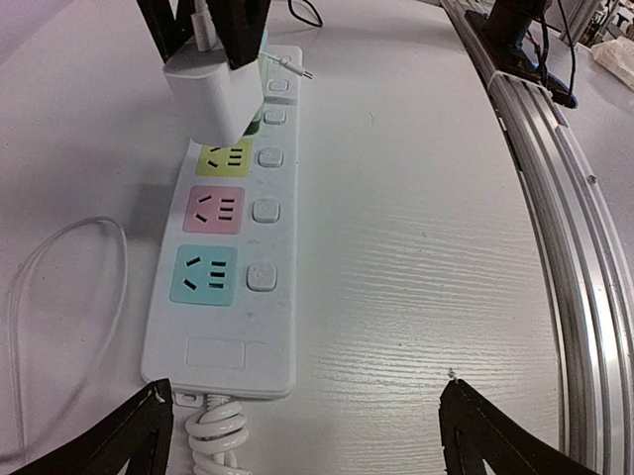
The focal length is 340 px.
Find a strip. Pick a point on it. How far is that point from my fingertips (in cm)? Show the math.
Where the fingertips would meet: at (306, 406), depth ~ 9.3 cm
Strip: at (277, 298), depth ~ 17.0 cm
Forward = object depth - fingertip depth = 17.0 - 9.3 = 7.7 cm
Right of the fingertips ~ -1.5 cm
Down from the fingertips ~ -1.9 cm
Distance = sqrt(forward**2 + right**2 + down**2) = sqrt(7.7**2 + (-1.5)**2 + (-1.9)**2) = 8.1 cm
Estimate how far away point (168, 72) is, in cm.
11.4
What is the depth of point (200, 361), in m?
0.150
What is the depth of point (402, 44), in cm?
38.2
